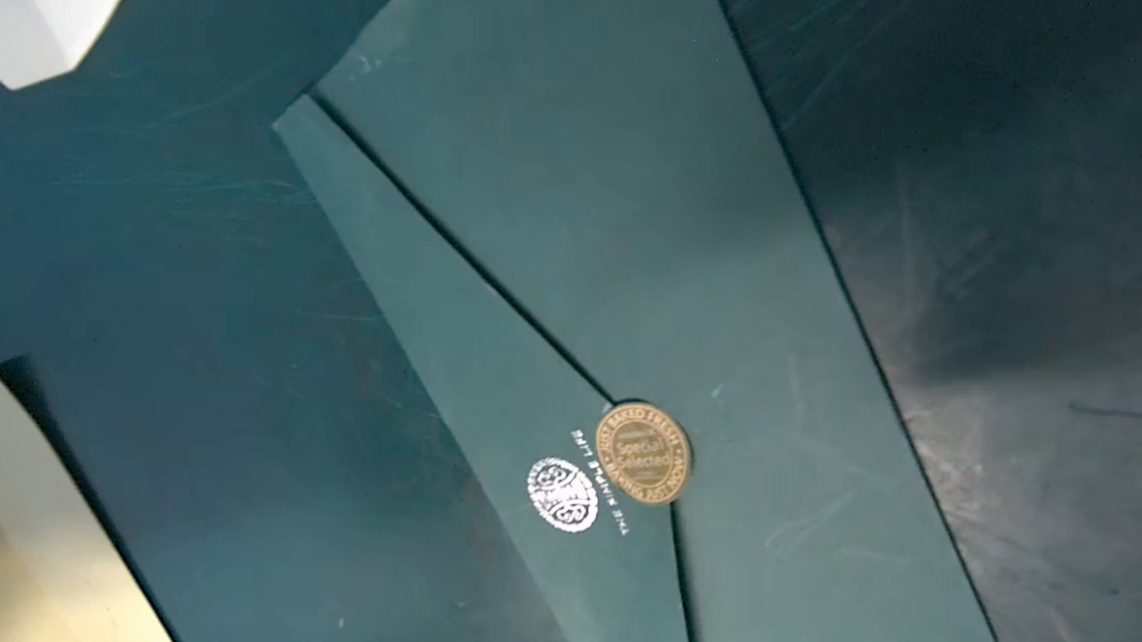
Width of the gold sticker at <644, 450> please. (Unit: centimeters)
2.5 centimetres
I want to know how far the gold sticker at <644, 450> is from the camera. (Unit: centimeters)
16.2 centimetres
